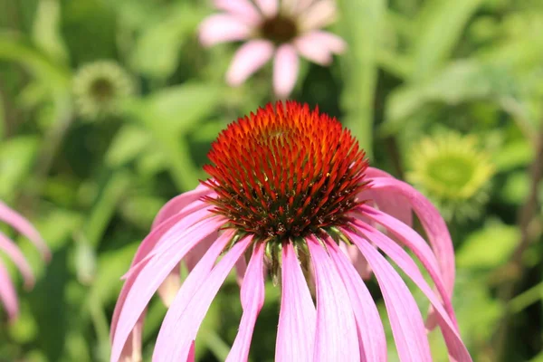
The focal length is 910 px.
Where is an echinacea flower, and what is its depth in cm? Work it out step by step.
Position in the image: (452, 174)
Endpoints: (424, 138), (480, 212)
Size in pixels = √((480 - 424)² + (212 - 138)²) = 93 px
Physical size ≈ 3.5 cm
Depth = focal length × physical size / size in pixels = 910 × 3.5 / 93 = 34.2 cm
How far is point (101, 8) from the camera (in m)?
0.470
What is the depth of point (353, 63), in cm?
38.5
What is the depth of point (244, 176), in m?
0.238
